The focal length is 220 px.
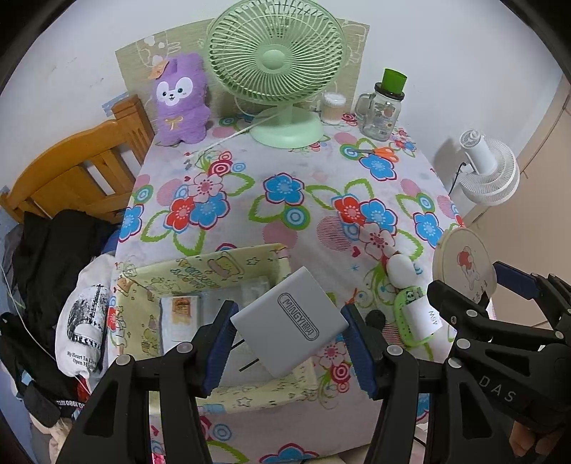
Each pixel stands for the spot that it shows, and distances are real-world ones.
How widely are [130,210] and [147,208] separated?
0.046 metres

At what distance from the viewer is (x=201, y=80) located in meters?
0.341

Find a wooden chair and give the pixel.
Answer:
[71,171]

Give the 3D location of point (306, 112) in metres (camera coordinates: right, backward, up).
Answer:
(0.047, -0.475, 0.344)

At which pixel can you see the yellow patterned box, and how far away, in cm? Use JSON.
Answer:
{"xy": [150, 286], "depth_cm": 23.4}

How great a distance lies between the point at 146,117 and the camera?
0.412 meters

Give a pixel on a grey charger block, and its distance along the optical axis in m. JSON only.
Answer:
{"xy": [290, 321], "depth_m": 0.100}

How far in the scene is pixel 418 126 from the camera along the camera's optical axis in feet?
1.891

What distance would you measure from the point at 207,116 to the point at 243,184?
0.212m

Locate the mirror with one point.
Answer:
(464, 264)

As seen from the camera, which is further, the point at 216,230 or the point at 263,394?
the point at 216,230

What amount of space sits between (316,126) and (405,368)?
51.4 cm

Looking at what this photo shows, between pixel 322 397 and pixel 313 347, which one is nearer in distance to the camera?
pixel 313 347

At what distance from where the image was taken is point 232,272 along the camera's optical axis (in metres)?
0.242

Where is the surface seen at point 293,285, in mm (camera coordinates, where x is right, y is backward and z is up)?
(3, -104, -17)

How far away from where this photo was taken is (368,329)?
0.289ft

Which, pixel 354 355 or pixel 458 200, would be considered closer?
pixel 354 355

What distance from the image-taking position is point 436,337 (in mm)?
270

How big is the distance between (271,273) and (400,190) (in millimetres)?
327

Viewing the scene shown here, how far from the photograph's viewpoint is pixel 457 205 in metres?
1.056

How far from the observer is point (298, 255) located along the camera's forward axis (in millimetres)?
325
